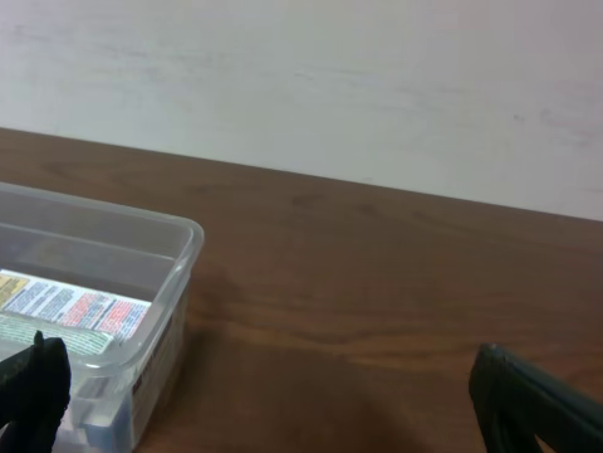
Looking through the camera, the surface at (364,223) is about 51.9 cm away.
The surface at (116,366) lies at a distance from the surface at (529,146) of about 60.2 cm.
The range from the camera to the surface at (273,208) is 51.1 cm.
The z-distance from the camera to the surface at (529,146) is 59.0 cm.
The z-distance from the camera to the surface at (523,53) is 52.8 cm.
